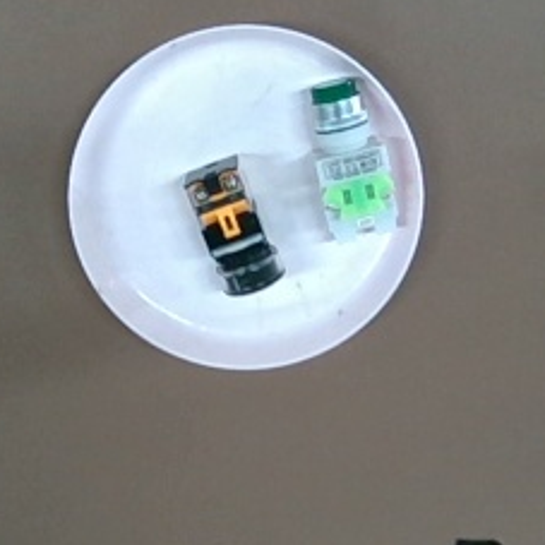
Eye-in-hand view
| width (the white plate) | 18.5 cm. |
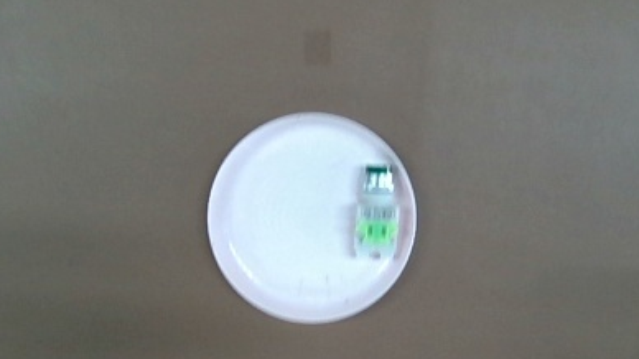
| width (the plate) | 18.5 cm. |
